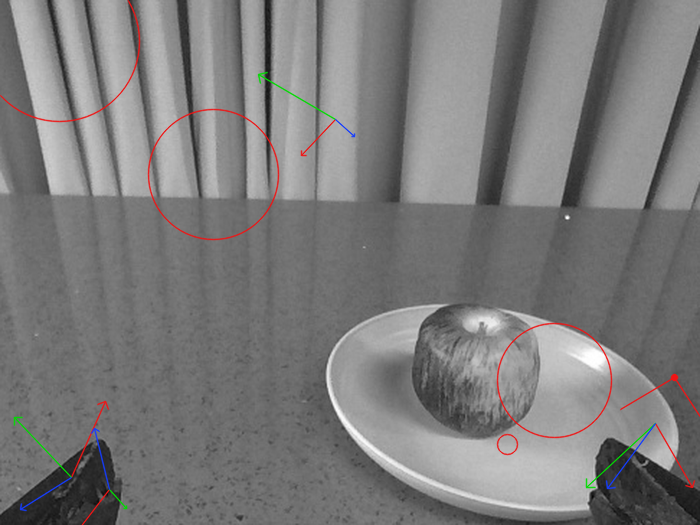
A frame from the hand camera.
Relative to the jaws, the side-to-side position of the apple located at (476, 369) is 8.6cm right.
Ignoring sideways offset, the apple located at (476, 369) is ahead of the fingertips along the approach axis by 16.8cm.
